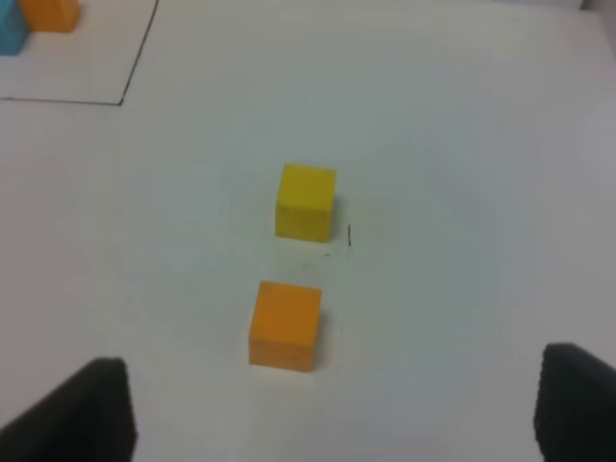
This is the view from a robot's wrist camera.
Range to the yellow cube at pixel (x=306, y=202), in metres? 0.423 m
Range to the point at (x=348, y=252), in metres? 0.451 m
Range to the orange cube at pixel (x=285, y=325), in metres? 0.363 m
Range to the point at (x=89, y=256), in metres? 0.432 m
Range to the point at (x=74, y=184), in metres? 0.474 m
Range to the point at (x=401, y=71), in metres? 0.592 m
